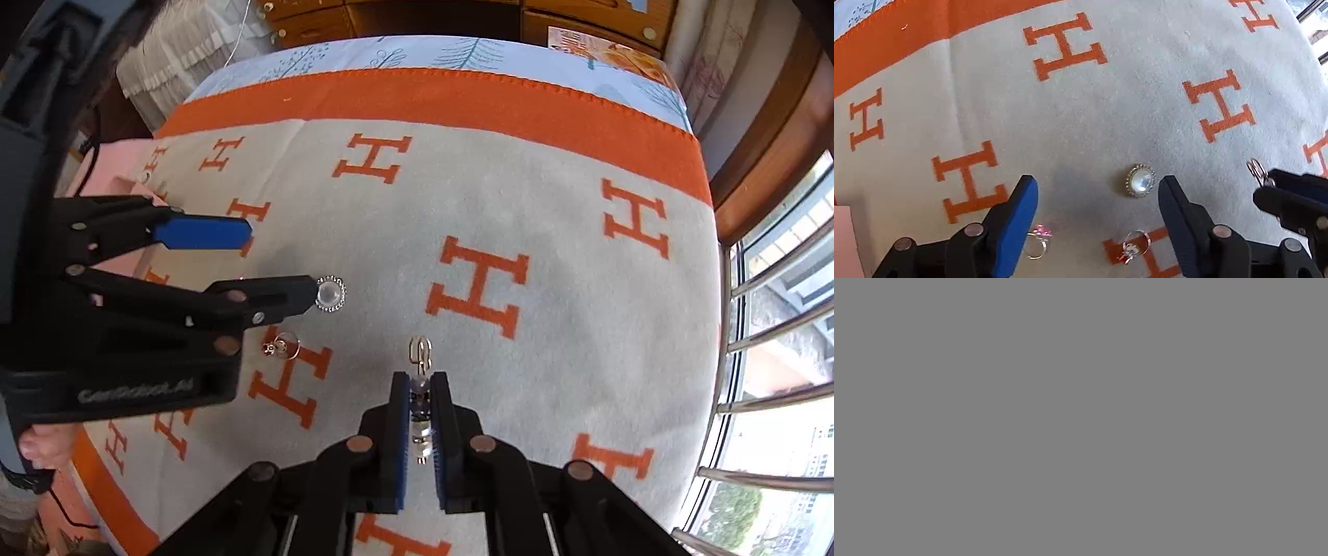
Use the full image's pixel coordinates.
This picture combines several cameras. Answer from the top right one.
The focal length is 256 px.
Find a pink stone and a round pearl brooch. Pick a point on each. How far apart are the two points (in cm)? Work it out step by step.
Pink stone: at (1038, 241), depth ≈ 13.4 cm
Round pearl brooch: at (1140, 181), depth ≈ 14.5 cm
Gap across the image ≈ 6.9 cm
Depth gap = 14.5 - 13.4 = 1.1 cm
Straight-line distance = √(gap across the image² + depth gap²) = √(6.9² + 1.1²) = 7.0 cm
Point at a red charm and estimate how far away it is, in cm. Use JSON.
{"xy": [1131, 247], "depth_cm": 13.6}
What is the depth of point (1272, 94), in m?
0.167
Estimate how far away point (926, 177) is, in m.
0.138
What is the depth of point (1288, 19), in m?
0.191
